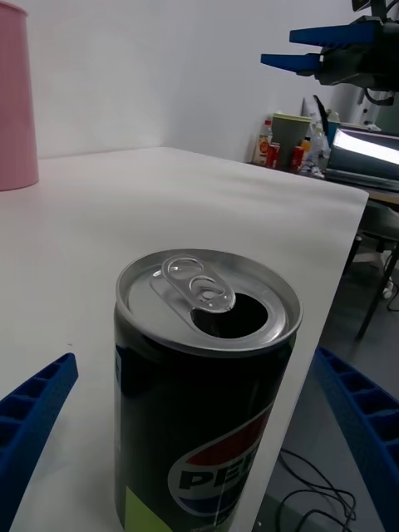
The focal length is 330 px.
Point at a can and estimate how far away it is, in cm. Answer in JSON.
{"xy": [204, 382], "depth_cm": 7.5}
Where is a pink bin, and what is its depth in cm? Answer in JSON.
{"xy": [17, 100], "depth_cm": 44.0}
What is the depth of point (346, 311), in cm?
187.9
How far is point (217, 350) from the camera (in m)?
0.072
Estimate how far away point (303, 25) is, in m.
1.632
